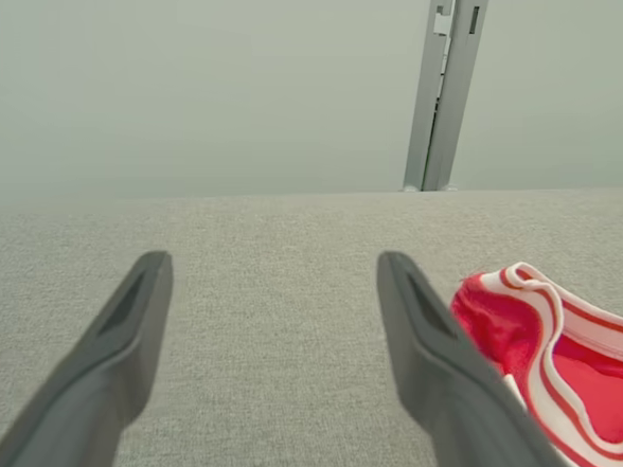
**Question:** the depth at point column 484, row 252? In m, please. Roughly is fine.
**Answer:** 0.39 metres

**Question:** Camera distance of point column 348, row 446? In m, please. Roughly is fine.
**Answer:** 0.24 metres

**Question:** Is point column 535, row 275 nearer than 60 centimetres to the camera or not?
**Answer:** Yes

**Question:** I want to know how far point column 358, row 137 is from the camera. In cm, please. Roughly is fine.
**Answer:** 78 centimetres

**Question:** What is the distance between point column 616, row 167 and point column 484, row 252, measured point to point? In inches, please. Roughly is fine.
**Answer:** 24 inches

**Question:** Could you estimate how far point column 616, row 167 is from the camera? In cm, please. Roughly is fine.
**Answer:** 86 centimetres

